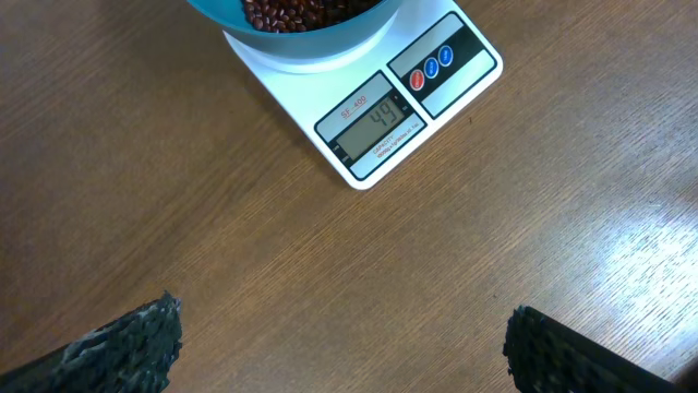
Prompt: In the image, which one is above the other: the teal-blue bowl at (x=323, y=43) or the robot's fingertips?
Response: The teal-blue bowl at (x=323, y=43)

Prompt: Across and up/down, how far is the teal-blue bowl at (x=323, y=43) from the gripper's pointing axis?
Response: Left 0.015 metres; up 0.062 metres

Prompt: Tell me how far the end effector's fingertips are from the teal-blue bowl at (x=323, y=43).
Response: 0.169 metres

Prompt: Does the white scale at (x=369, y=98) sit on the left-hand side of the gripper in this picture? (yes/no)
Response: No

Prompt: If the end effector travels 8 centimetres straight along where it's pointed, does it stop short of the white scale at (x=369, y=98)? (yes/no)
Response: Yes

